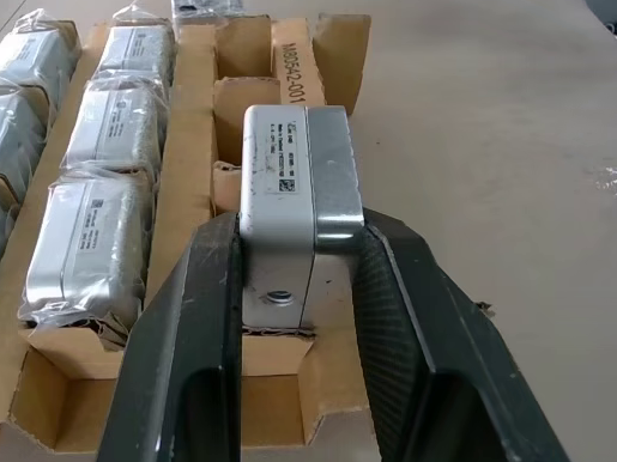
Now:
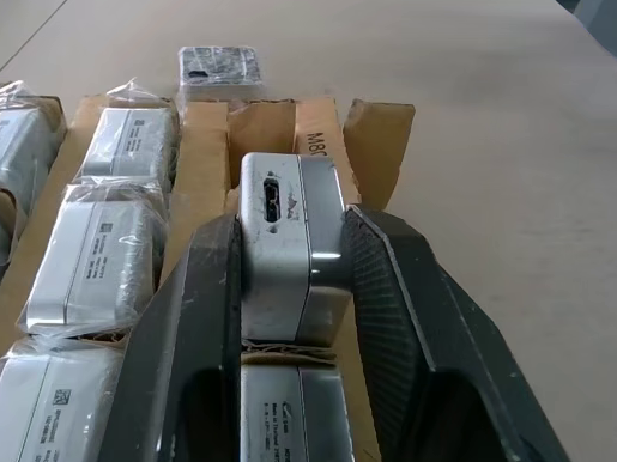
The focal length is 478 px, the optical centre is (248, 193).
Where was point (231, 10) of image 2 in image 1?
out of view
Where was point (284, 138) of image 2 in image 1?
[263, 49]
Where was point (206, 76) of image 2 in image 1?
[195, 9]
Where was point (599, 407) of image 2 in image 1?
[513, 239]
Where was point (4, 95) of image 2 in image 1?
[28, 20]
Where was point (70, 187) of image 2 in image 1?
[91, 81]
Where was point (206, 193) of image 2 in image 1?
[200, 88]
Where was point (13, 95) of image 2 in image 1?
[36, 20]
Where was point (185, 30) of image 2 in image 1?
out of view
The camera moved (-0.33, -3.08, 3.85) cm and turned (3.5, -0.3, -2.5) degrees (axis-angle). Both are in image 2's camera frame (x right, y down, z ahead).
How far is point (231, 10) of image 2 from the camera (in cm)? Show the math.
Match in image 1: out of view, so can't triangulate
Depth by eye ≈ 34.6 cm
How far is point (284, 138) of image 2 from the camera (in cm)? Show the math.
Match in image 1: (263, 49)
Lens distortion: small
Without the rotation = (263, 49) rotated by (-3.5, 0.3, 2.5) degrees = (271, 81)
Parallax in y = 81 − 138 = -57 px
Pixels from centre = 81 − 193 = -112 px
Depth = (focal length × move down − pixels from centre × move ahead) ÷ parallax = (478 × (-3.08) − (-112) × 3.85) ÷ (-57) = (-1472.24 − (-431.2)) ÷ (-57) = -1041.04 ÷ (-57) = 18.3 cm
